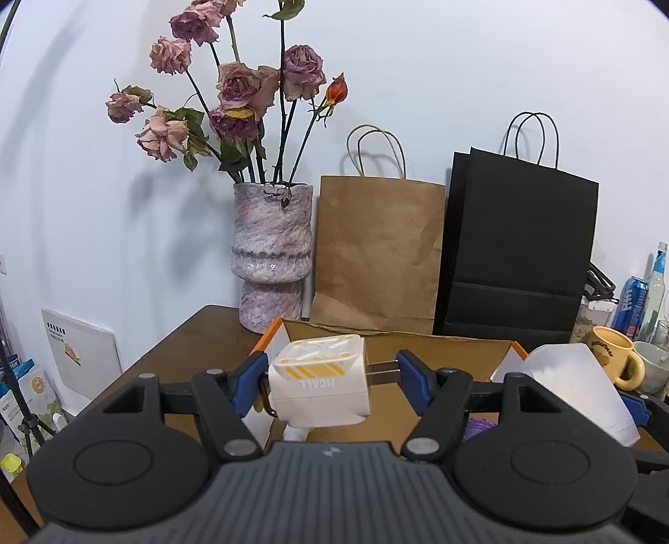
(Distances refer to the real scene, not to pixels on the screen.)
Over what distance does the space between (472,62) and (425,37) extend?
0.097 meters

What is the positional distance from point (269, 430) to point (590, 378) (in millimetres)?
283

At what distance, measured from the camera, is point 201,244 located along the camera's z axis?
0.594 metres

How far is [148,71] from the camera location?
49.3cm

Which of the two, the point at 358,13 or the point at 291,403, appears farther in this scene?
the point at 358,13

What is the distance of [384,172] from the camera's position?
513 mm

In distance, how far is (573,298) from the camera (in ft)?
1.345

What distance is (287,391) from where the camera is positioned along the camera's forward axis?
124 millimetres

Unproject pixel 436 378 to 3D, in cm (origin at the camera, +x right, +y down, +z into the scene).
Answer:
(3.8, 3.6, 10.6)

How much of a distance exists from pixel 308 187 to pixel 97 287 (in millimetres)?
655

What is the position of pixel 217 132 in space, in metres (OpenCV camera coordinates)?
(-0.179, -0.226, 0.421)

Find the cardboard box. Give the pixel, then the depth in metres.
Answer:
(460, 351), 0.388 metres

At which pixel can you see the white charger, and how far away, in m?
[319,381], 0.122 m

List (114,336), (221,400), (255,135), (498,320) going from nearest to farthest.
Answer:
1. (221,400)
2. (255,135)
3. (498,320)
4. (114,336)

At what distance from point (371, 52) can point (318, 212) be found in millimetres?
315

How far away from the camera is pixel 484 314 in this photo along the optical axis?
0.442 metres

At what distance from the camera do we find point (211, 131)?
45.2 cm

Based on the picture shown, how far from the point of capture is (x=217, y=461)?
5.6 cm

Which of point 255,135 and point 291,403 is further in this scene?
point 255,135
